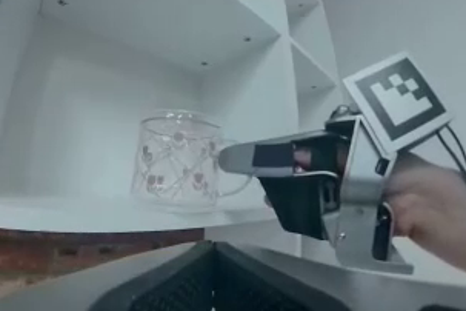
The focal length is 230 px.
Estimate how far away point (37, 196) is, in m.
0.312
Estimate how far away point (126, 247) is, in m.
0.451
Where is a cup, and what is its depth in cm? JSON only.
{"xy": [176, 167], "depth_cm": 20.1}
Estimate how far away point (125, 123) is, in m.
0.436
